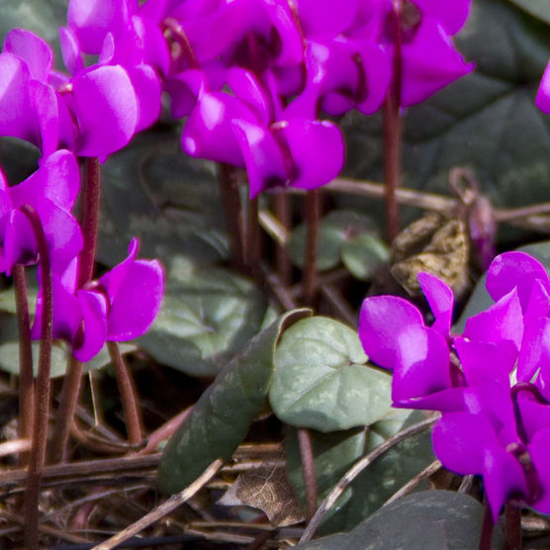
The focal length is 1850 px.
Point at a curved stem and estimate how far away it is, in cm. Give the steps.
Location: (394, 125)
Edges: (391, 241), (396, 6)
Apparent size = sqrt((396 - 391)**2 + (241 - 6)**2) = 235 px
True size ~ 3.9 cm
Distance = focal length * true size / apparent size = 1850 * 3.9 / 235 = 30.7 cm
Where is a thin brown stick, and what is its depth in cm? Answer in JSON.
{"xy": [52, 474], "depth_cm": 28.7}
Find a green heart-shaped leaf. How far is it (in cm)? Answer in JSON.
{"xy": [492, 122], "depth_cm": 34.3}
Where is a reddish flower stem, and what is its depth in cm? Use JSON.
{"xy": [42, 383], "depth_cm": 26.4}
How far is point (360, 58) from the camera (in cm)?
27.9
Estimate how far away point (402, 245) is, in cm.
31.2
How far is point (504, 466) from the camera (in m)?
0.221
